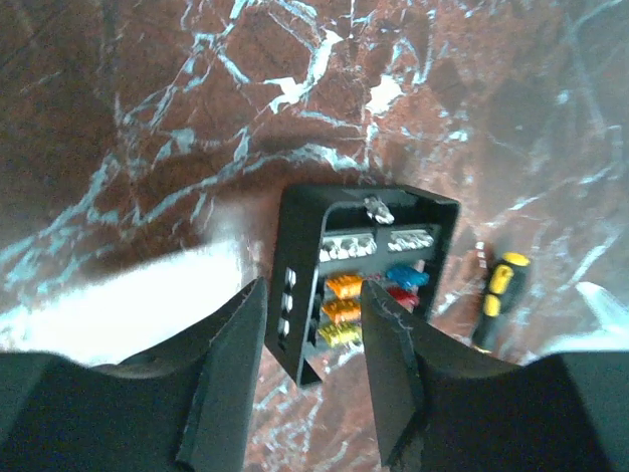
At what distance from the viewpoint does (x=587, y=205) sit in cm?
36.3

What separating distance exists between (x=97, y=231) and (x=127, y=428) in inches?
4.12

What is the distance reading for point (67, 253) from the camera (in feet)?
0.436

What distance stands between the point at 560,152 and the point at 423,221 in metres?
0.174

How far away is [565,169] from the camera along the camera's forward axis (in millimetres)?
313

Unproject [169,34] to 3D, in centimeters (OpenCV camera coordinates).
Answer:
(-4.7, -6.6, 12.7)

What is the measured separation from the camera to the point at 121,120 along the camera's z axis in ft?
0.420

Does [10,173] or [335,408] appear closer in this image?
[10,173]

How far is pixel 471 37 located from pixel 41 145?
0.202 meters

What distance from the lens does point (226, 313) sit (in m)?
0.107

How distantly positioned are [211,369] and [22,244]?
9.3 cm

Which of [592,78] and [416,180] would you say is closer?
[416,180]

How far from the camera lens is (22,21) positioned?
0.350 ft

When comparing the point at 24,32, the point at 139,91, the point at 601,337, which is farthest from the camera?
the point at 601,337

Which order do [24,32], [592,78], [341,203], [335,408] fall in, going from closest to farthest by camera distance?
[24,32] → [341,203] → [335,408] → [592,78]

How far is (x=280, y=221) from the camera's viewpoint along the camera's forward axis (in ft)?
0.570

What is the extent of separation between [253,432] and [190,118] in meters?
0.169

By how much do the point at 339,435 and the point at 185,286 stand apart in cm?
16.8

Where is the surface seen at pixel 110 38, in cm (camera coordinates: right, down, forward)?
(-6.2, -6.0, 11.9)

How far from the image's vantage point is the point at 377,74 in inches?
7.05

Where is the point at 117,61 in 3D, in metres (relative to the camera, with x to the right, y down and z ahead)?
(-0.062, -0.054, 0.122)

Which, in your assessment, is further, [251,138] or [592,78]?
[592,78]

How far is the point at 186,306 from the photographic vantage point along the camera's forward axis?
16.6 centimetres
